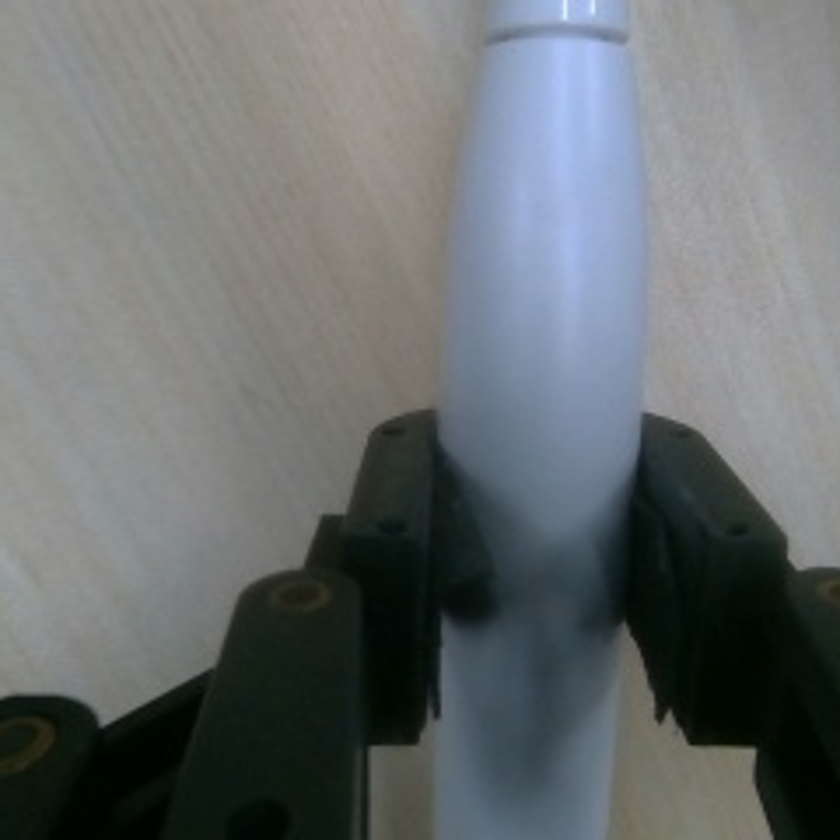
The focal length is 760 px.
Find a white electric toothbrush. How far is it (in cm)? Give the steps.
Location: (544, 351)
Edge pixels: (439, 415), (638, 425)
Span in pixels = sqrt((638 - 439)^2 + (425 - 415)^2) = 199 px
Actual span: about 2.3 cm
Distance = focal length * actual span / span in pixels = 760 * 2.3 / 199 = 8.8 cm
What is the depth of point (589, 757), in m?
0.094
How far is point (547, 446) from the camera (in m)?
0.084
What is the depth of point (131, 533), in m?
0.126
